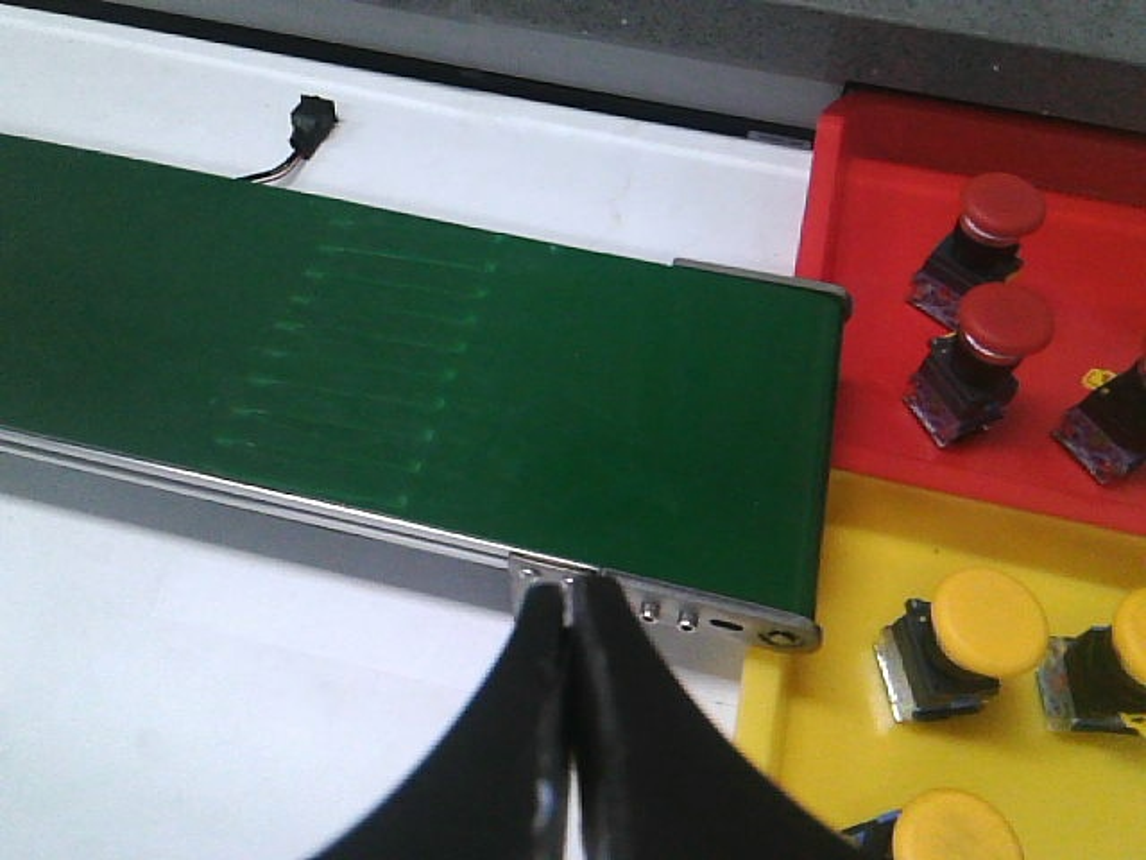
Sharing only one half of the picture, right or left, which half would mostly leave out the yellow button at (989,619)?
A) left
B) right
A) left
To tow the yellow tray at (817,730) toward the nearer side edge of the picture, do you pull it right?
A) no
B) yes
B) yes
